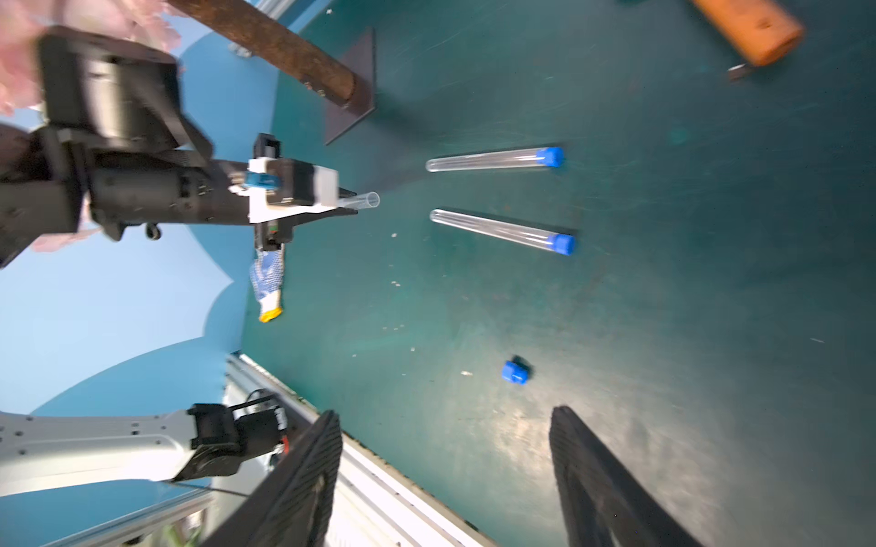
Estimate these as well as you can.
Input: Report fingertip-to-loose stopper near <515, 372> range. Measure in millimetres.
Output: 193 millimeters
